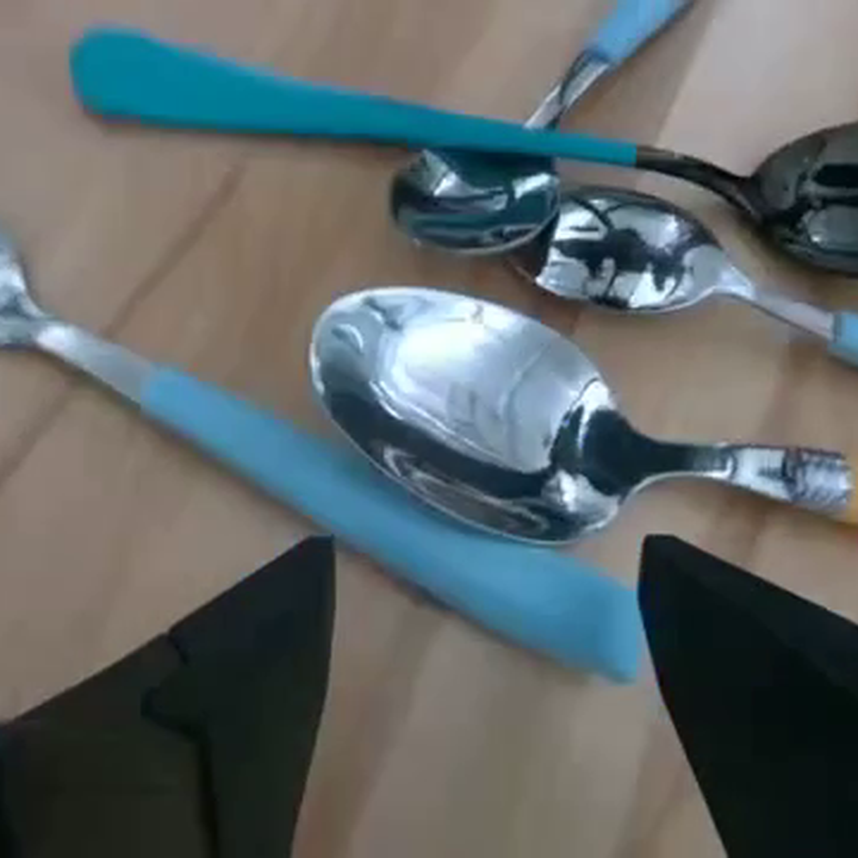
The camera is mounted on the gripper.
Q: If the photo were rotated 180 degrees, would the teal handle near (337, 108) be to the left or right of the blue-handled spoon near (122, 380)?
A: left
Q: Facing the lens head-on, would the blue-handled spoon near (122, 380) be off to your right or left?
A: right
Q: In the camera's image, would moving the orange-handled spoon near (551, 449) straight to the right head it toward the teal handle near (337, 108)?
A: no
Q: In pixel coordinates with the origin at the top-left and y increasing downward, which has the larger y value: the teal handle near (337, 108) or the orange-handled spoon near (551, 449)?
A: the orange-handled spoon
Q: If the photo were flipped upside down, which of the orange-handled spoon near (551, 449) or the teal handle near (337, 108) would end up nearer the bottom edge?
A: the teal handle
